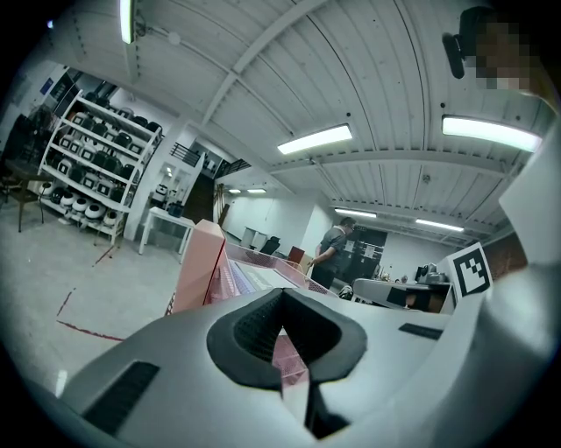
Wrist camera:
Q1. quick q: the spot at pixel (256, 116) under 4m from the cam? True or false?
A1. true

Q2. Depth reading at the organizer @ (197, 268) (m)?
A2. That's 0.21m.

Q3. The spot at pixel (351, 160) is how far from the organizer @ (197, 268) (m)?
A3. Somewhere around 2.41m.

